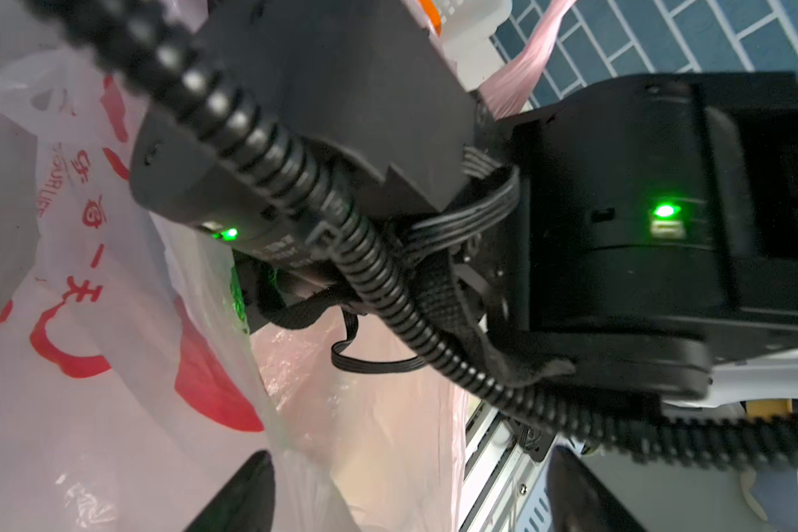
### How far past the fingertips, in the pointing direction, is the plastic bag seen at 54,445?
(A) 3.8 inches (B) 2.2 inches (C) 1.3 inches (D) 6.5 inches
A

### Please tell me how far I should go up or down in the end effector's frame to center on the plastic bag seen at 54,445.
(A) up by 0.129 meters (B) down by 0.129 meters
B

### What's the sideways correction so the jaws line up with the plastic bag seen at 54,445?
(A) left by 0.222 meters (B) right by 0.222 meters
A

